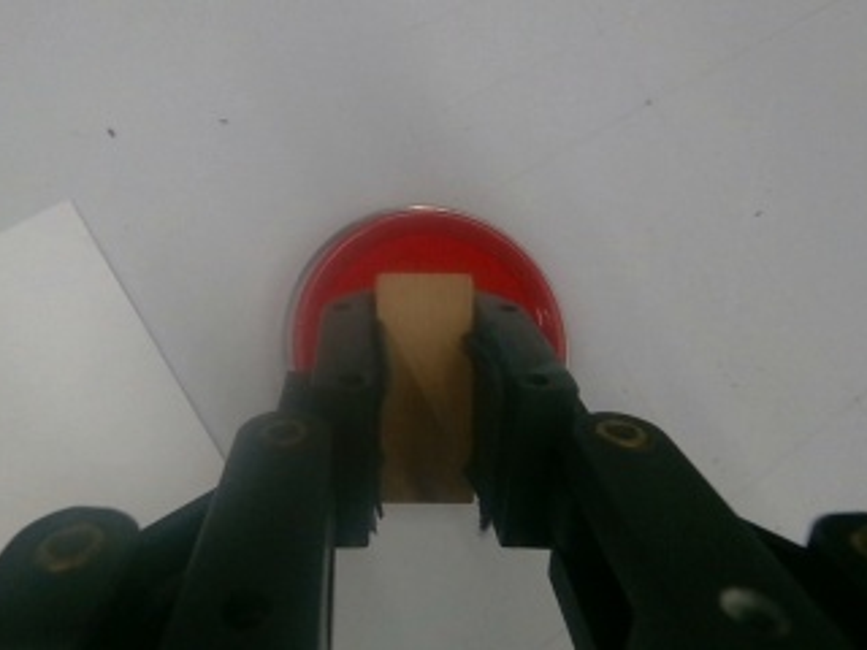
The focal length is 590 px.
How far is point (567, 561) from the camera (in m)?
0.071
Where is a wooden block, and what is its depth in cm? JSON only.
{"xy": [424, 301], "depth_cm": 9.3}
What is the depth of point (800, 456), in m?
0.185
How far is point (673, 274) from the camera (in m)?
0.191
